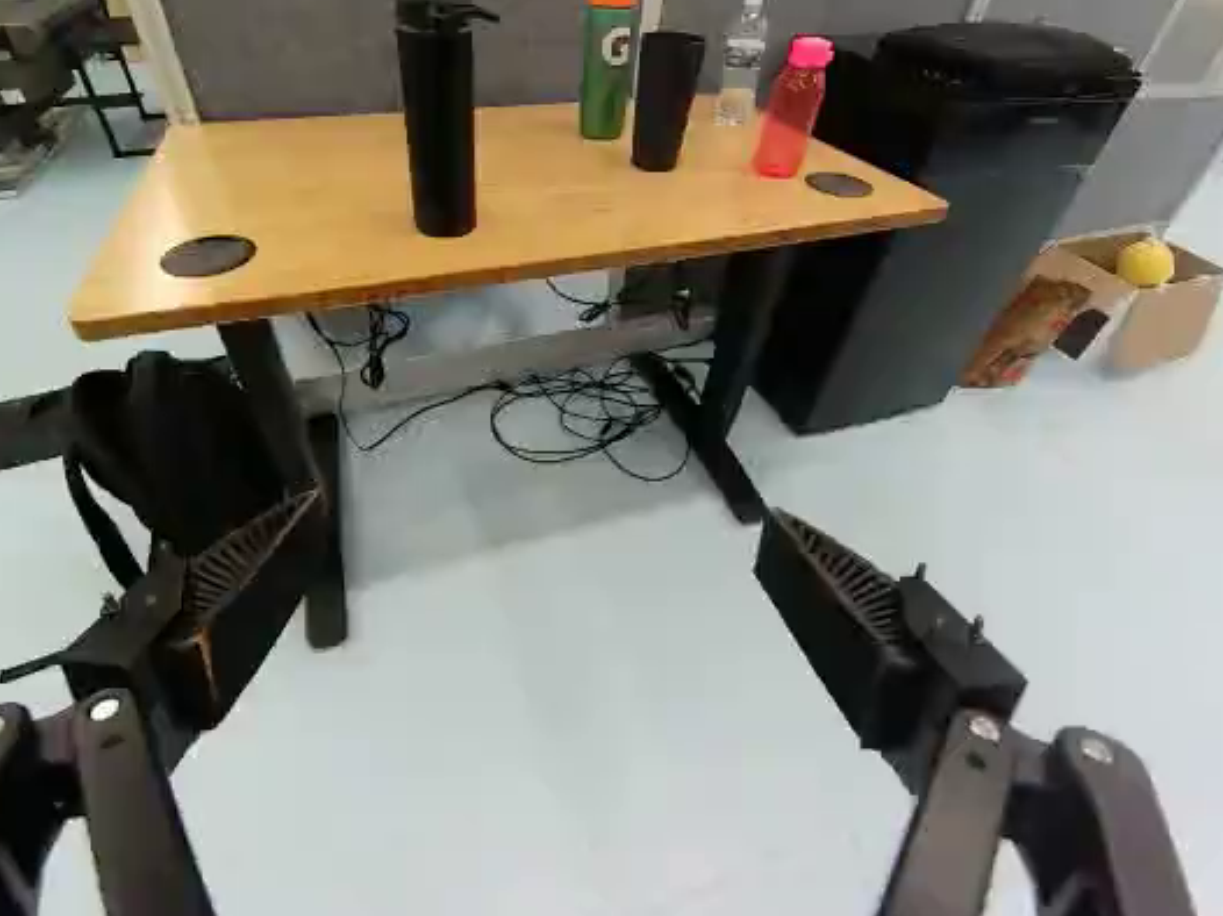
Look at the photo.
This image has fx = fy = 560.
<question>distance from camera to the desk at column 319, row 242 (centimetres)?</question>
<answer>Approximately 63 centimetres.</answer>
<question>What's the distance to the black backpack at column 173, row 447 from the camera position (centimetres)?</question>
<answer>Looks like 88 centimetres.</answer>
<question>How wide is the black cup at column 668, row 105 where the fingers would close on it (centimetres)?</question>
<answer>Looks like 8 centimetres.</answer>
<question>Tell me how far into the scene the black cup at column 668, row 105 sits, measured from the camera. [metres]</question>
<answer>The camera is 0.76 metres from the black cup at column 668, row 105.</answer>
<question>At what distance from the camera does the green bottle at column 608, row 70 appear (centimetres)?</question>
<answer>Roughly 86 centimetres from the viewpoint.</answer>
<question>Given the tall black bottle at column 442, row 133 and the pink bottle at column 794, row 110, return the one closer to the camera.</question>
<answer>Looks like the tall black bottle.</answer>
